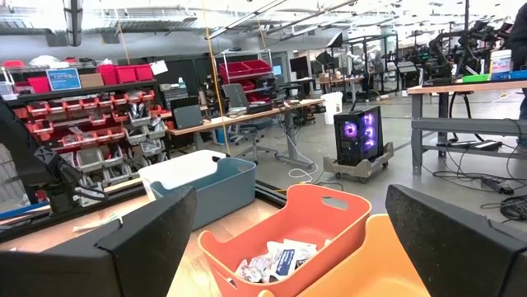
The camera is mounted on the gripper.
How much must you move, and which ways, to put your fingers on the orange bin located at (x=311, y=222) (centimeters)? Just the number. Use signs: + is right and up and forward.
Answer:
(6.6, -20.8, 27.1)
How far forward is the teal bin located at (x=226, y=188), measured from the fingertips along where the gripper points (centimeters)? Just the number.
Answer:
36.7
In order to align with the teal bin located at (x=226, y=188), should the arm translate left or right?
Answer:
left
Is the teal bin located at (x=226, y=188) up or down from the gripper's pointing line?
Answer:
down
